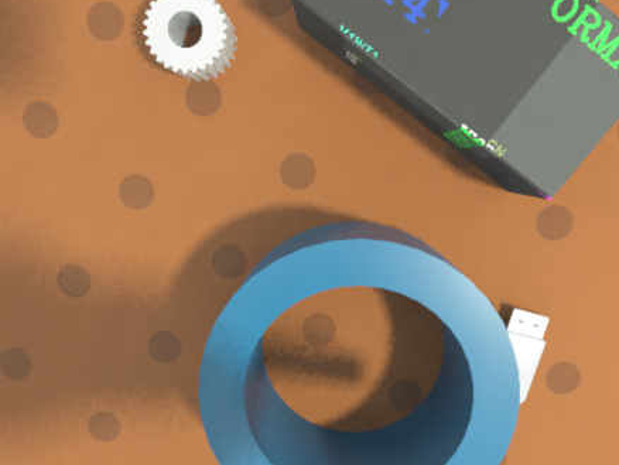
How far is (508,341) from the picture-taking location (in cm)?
17.2

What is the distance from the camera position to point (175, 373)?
0.752ft

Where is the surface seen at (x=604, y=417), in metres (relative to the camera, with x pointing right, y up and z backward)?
(0.124, -0.078, -0.224)

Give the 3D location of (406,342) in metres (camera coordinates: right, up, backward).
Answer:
(0.040, -0.046, -0.223)

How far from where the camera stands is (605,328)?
8.60 inches

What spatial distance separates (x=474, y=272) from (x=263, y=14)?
130 mm

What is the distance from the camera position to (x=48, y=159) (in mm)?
219

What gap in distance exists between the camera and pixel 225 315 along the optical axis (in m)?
0.175

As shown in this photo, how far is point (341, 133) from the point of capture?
213mm

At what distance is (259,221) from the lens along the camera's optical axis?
0.718ft

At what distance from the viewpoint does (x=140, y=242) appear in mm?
222

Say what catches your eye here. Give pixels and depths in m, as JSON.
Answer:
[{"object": "gear", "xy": [178, 21], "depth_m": 0.198}, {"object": "plug", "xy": [526, 344], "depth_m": 0.211}, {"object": "box", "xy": [475, 40], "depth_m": 0.165}]
